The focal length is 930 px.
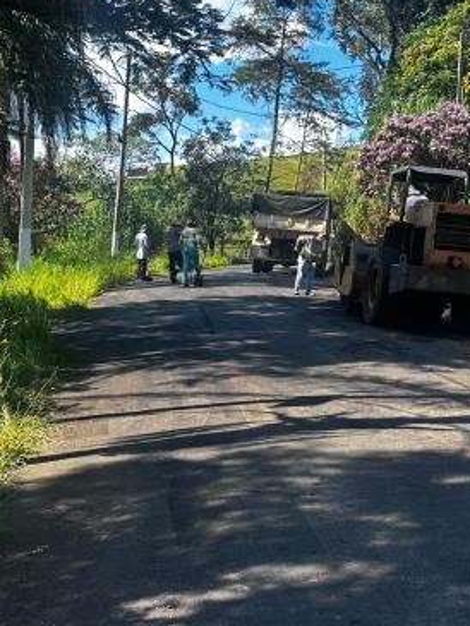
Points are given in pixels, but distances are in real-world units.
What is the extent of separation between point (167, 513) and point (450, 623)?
203 cm

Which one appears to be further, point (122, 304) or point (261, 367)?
point (122, 304)

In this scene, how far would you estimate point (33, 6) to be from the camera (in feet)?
36.5

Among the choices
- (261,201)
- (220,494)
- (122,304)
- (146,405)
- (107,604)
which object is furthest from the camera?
(261,201)

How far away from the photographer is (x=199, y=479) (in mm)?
6202

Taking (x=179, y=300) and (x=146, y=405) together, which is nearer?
(x=146, y=405)

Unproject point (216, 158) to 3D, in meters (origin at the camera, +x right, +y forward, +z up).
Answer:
(-0.86, 44.05, 7.35)

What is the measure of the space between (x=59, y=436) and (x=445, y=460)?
3139 mm

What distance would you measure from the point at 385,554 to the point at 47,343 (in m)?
7.52

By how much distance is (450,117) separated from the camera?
26393 mm

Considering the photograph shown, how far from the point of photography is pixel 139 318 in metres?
16.2

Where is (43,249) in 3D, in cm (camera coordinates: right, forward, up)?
(-570, 2765, 189)

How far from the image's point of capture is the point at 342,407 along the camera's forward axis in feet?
27.7

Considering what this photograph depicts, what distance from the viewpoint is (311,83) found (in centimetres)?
4525

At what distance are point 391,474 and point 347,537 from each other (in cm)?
129

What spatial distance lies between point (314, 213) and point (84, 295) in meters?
15.0

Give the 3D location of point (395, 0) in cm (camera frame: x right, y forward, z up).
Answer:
(742, 4271, 1445)

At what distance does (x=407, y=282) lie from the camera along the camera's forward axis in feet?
45.2

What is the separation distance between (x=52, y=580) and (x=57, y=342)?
843 cm

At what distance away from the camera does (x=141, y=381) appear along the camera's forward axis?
1018cm

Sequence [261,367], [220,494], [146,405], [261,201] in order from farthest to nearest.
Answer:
[261,201] > [261,367] > [146,405] > [220,494]

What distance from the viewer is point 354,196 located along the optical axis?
34795 mm

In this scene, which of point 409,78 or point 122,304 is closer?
point 122,304
